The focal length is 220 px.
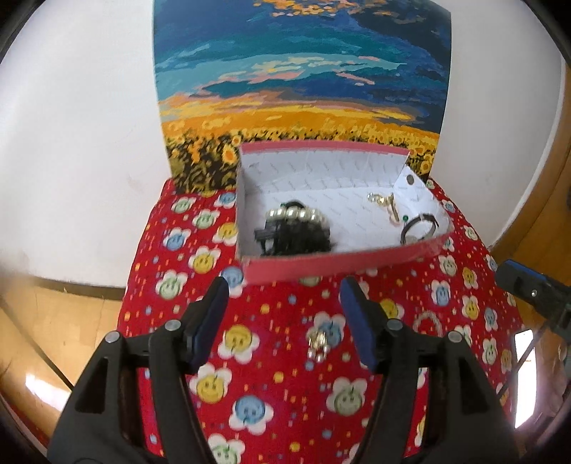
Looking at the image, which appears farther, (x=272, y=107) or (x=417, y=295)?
(x=272, y=107)

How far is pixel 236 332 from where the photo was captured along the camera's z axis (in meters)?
0.194

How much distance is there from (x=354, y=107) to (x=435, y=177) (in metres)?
0.313

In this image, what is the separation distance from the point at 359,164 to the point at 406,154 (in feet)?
0.282

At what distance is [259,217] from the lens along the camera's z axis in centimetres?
30.4

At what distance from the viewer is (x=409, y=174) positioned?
1.049 ft

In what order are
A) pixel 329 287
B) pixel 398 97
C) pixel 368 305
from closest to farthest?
1. pixel 368 305
2. pixel 329 287
3. pixel 398 97

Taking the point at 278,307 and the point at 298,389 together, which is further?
the point at 278,307

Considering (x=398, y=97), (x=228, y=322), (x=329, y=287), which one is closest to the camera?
(x=228, y=322)

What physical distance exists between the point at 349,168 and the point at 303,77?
160 mm

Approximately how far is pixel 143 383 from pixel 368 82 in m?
0.472

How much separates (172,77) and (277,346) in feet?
1.173

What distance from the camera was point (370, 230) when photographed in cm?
28.7

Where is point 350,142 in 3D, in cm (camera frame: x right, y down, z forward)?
(10.0, -12.4, 29.1)

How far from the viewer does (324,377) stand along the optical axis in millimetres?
163

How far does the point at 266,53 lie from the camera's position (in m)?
0.225

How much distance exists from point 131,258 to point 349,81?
2.212ft

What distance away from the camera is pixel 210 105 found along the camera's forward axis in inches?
10.37

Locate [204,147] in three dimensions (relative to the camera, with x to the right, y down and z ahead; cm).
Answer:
(-11.8, -12.2, 30.2)

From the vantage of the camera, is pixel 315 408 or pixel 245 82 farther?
pixel 245 82

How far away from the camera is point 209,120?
277 mm

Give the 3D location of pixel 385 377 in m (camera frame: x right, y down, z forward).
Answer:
(0.032, 0.047, 0.051)

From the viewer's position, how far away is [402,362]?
5.3cm
